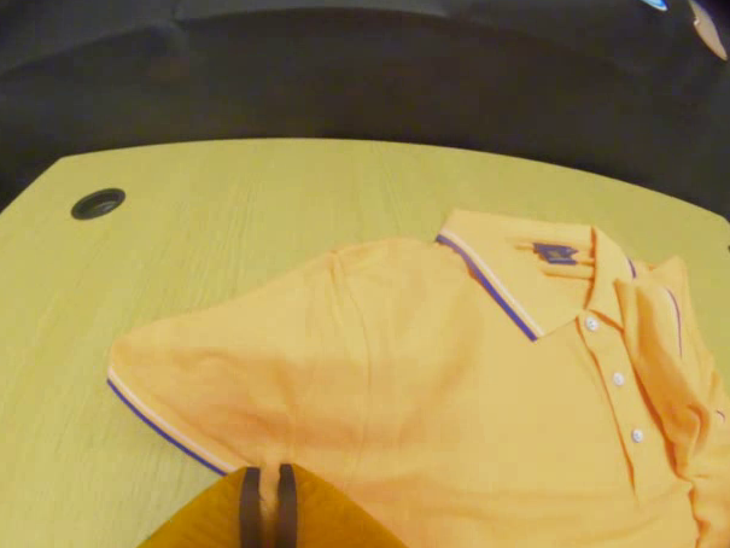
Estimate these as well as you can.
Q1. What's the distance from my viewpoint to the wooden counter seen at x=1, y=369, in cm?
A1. Around 15.3cm.

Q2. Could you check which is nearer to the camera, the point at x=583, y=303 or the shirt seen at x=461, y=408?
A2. The shirt seen at x=461, y=408.

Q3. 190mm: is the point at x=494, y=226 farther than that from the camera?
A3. Yes.

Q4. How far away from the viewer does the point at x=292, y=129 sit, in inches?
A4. Around 17.5in.

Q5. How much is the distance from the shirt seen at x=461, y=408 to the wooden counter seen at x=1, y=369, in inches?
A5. Around 10.9in.

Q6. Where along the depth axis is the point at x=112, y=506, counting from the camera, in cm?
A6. Around 11.6cm.

